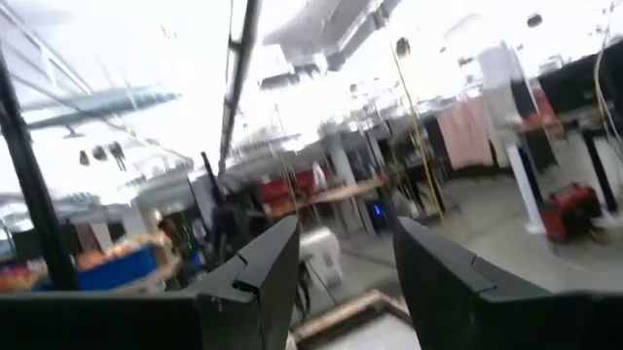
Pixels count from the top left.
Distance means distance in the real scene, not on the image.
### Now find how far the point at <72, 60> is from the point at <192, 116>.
Approximately 1.49 meters.

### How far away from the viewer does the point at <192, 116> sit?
Approximately 4.41 meters.

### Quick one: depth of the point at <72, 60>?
Approximately 3.15 meters.

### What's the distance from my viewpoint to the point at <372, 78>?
Approximately 4.52 meters.

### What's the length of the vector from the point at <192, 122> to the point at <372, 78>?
Approximately 2.66 meters.

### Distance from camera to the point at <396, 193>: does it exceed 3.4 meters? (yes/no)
Yes.

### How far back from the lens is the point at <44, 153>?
Approximately 3.83 meters.

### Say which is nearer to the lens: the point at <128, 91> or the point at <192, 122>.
The point at <128, 91>.

